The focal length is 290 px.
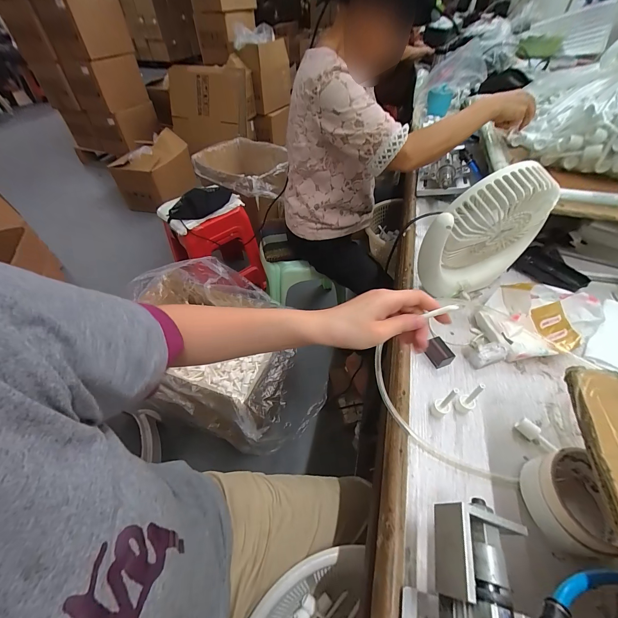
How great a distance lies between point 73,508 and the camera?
151mm

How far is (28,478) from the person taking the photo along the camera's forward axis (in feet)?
0.452

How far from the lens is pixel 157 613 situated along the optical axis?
7.26 inches

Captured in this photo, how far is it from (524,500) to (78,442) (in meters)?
0.426

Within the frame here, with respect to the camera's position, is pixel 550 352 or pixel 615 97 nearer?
pixel 550 352

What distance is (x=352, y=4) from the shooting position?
64.5 cm

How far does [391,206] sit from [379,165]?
1.463ft

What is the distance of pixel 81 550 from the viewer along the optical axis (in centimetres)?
15.0

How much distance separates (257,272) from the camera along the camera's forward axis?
4.591 feet

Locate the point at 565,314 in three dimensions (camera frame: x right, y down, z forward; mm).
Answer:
(370, 7, 429)

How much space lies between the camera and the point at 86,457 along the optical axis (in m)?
0.178

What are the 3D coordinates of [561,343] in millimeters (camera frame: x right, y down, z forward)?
(359, 50, 424)

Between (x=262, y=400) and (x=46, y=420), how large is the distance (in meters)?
0.529

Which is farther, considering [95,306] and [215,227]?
[215,227]

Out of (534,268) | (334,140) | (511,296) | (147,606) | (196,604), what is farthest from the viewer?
(334,140)

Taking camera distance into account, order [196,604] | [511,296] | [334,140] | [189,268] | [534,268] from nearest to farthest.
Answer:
[196,604]
[511,296]
[534,268]
[334,140]
[189,268]

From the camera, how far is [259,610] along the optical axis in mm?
378

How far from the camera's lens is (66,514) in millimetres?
147

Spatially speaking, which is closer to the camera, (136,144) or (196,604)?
(196,604)

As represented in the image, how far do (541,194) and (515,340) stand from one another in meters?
0.193

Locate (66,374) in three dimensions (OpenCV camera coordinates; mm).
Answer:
(-148, 40, 173)

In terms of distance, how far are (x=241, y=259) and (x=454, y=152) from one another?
1.323m

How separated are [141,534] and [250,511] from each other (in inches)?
10.90
